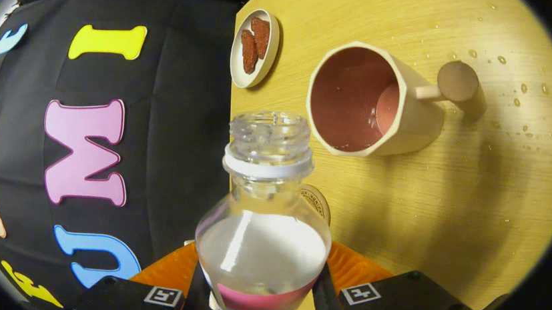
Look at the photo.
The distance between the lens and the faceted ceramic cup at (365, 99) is 7.5 in.
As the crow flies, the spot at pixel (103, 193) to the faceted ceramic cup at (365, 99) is 28.5 in.
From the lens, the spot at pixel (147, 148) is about 23.3 in away.
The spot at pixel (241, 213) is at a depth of 3.5 in.
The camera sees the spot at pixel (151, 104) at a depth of 23.6 in.
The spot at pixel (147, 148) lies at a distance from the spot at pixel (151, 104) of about 6.4 in.
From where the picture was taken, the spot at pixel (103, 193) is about 20.2 in away.
